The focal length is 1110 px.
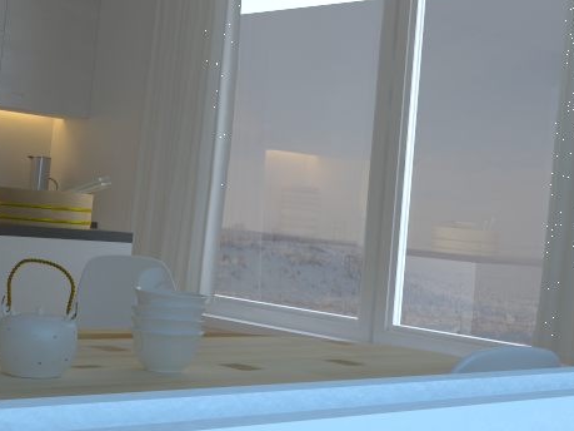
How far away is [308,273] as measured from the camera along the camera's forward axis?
528 centimetres

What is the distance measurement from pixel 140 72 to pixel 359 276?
198 cm

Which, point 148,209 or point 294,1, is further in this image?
point 148,209

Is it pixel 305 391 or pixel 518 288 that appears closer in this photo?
pixel 305 391

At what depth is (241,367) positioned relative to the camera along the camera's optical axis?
2.41 meters

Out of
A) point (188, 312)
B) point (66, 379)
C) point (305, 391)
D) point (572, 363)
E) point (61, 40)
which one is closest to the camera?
point (305, 391)

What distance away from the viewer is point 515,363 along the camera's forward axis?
154 cm

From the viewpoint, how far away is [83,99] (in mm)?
6547

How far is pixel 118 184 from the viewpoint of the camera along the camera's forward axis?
631 cm

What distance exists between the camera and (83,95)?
6.54m

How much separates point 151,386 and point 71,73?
15.4 feet

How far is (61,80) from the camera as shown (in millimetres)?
6440

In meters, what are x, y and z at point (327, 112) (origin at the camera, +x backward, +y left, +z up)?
(-5.26, -0.19, 0.49)

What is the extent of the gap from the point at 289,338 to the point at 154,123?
3126 millimetres

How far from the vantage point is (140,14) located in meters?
6.27

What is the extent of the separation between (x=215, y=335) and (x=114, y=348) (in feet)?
1.66

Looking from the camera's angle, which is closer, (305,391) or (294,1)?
(305,391)

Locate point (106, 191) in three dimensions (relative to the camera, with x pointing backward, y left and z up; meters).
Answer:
(-6.39, 1.03, 0.14)

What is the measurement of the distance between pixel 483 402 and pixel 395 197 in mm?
4527

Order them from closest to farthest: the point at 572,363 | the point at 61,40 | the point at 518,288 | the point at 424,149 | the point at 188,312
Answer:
1. the point at 188,312
2. the point at 572,363
3. the point at 518,288
4. the point at 424,149
5. the point at 61,40

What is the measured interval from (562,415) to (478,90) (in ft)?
14.2

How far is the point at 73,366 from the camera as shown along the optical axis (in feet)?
7.32

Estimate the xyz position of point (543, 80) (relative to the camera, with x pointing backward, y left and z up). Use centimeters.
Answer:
(-438, -103, 54)
